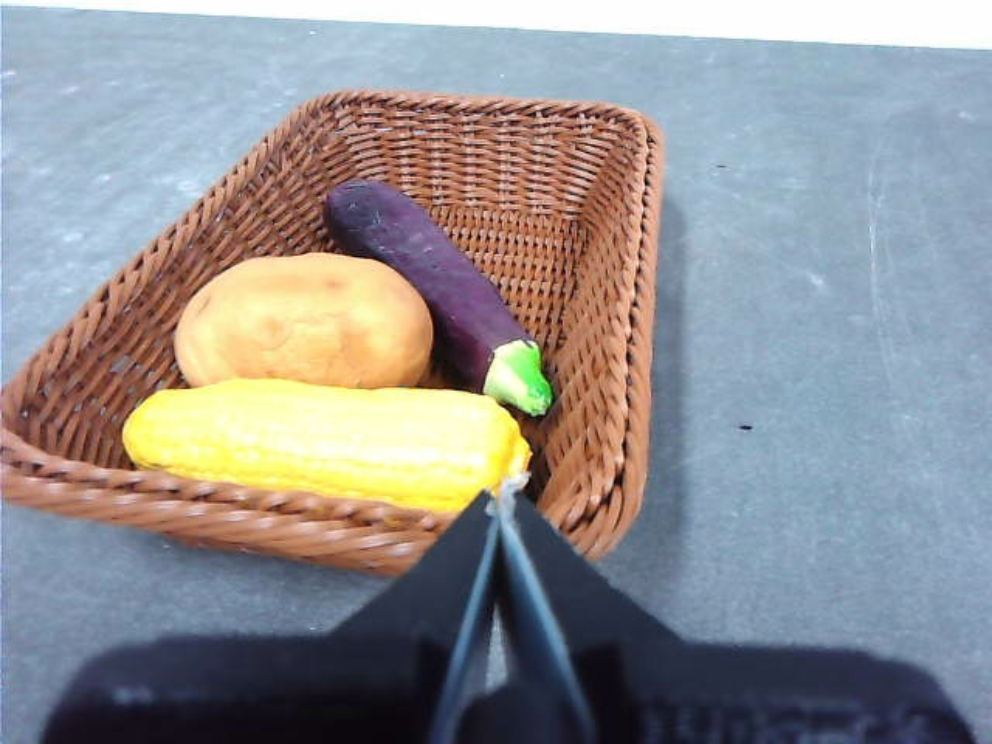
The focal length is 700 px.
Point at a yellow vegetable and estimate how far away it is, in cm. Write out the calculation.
Pixel: (419, 448)
Endpoints: (125, 425), (528, 456)
Size in pixels = √((528 - 125)² + (456 - 425)²) = 404 px
True size ≈ 13.3 cm
Depth = focal length · true size / size in pixels = 700 · 13.3 / 404 = 23.0 cm
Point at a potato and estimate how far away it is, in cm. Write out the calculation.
Pixel: (326, 318)
Endpoints: (180, 318), (430, 320)
Size in pixels = √((430 - 180)² + (320 - 318)²) = 250 px
True size ≈ 8.7 cm
Depth = focal length · true size / size in pixels = 700 · 8.7 / 250 = 24.4 cm
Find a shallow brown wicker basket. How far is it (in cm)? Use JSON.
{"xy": [546, 186], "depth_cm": 38.8}
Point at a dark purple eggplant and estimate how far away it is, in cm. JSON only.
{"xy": [374, 220], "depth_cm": 31.2}
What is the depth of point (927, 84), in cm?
56.7
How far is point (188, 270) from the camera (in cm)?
27.8
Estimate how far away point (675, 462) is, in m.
0.274
